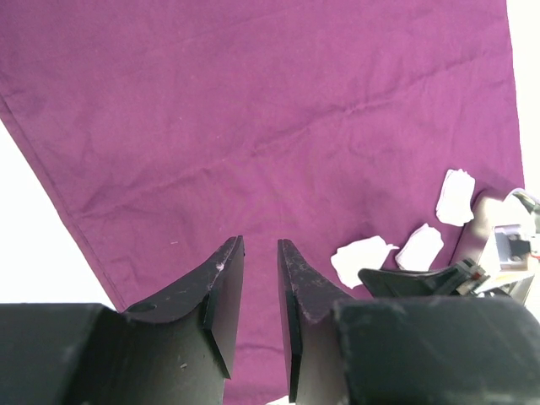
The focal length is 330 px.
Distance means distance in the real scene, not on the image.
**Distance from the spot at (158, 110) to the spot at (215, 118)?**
about 55 millimeters

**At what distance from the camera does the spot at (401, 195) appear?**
about 435 millimeters

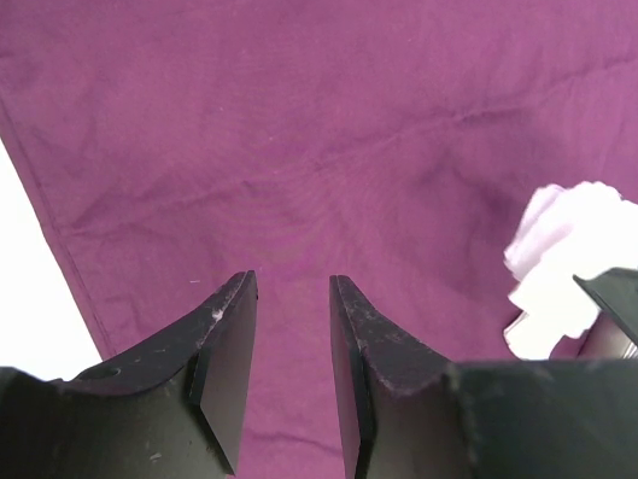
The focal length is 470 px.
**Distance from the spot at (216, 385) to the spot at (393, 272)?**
about 314 millimeters

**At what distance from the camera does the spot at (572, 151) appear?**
about 430 millimeters

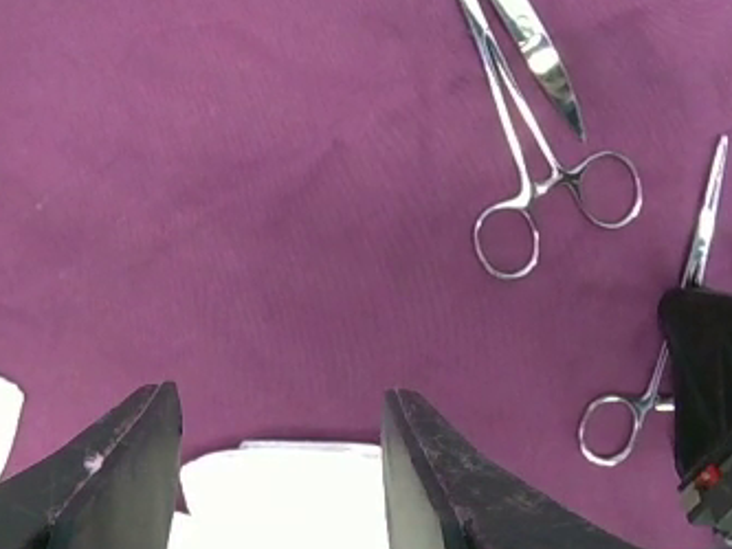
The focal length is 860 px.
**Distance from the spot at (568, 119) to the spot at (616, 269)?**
about 58 millimeters

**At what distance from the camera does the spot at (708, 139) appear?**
about 316 millimeters

